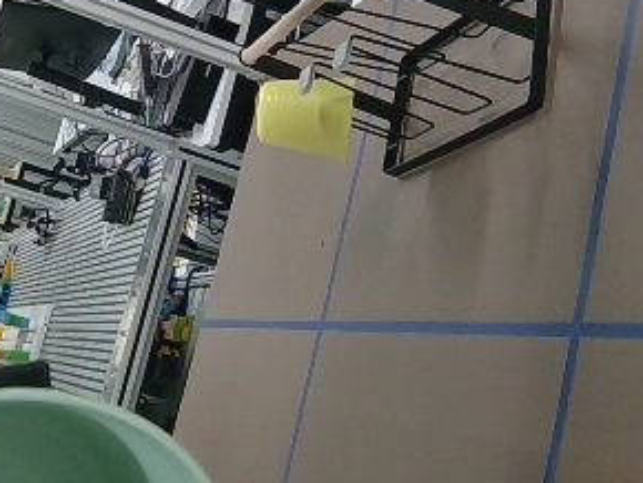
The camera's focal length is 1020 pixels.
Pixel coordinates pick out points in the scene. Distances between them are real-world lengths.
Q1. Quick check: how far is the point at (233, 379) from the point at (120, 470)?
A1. 104.9 centimetres

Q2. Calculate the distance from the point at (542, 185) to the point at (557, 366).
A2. 14.7 centimetres

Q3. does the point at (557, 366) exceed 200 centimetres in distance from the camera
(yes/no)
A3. No

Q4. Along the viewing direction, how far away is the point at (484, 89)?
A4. 91.0 centimetres

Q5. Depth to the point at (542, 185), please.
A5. 79.8 centimetres

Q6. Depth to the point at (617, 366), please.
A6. 67.1 centimetres

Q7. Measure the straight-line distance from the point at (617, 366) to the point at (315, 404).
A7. 42.6 centimetres

